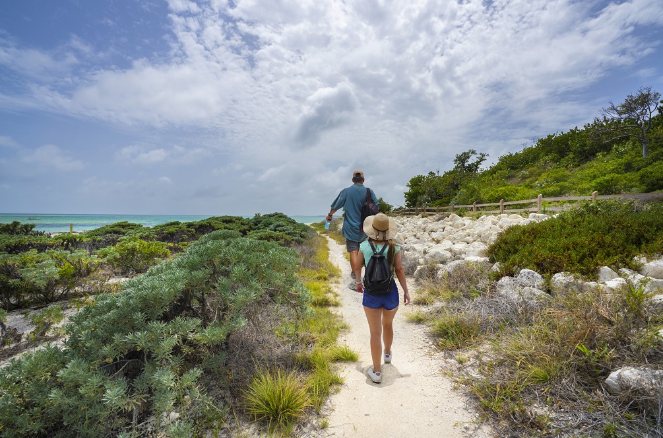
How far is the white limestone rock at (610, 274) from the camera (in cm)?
390.6
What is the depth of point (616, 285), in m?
3.35
